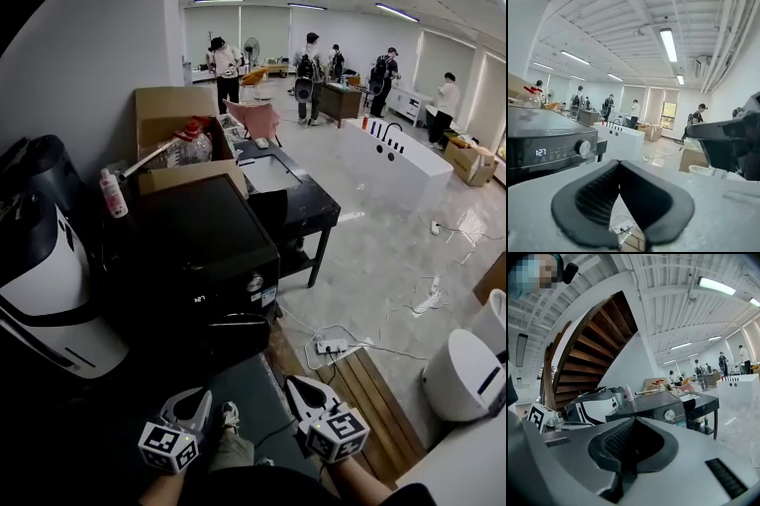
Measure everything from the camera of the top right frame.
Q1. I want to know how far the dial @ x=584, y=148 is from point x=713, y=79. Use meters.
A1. 4.054 m.

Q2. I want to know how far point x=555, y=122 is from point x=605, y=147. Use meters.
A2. 0.876 m.

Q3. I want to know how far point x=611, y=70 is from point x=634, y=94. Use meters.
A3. 1.409 m.

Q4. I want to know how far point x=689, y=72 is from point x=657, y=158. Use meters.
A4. 3.148 m.

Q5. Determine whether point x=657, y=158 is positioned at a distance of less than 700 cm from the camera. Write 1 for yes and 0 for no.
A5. 1

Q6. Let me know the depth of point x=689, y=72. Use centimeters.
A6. 383.9 cm.

